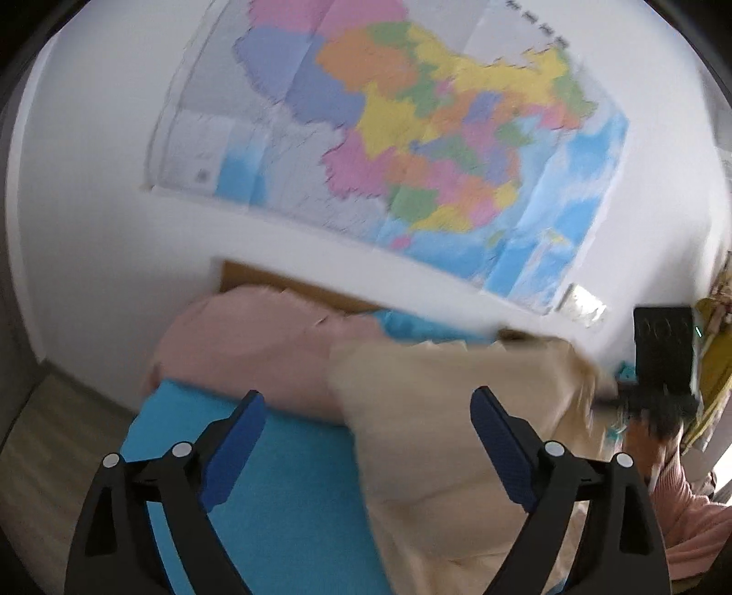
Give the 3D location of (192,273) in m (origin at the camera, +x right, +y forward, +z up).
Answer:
(-0.335, 0.456, 0.072)

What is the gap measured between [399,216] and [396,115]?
17.0 cm

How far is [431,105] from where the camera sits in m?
0.342

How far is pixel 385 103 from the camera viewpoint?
0.338 m

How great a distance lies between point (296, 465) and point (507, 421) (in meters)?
0.240

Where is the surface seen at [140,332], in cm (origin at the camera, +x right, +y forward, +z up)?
(-54.6, 50.7, -5.2)

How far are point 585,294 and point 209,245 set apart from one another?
85.5cm

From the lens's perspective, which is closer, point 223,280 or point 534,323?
point 223,280

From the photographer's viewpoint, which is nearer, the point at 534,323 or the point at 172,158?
the point at 172,158

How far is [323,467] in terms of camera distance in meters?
0.258

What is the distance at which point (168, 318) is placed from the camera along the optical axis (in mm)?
500

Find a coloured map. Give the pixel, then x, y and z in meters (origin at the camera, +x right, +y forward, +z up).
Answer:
(411, 137), at (0.067, 0.371, 0.268)

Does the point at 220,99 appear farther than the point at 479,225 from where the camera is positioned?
No

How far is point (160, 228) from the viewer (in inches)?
15.65

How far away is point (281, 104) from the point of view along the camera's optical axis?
1.058 feet

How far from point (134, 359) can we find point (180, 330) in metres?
0.436

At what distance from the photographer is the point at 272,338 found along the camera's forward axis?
36.8cm

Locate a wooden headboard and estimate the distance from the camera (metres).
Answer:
(292, 284), 0.496 metres

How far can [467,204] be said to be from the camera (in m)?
0.436
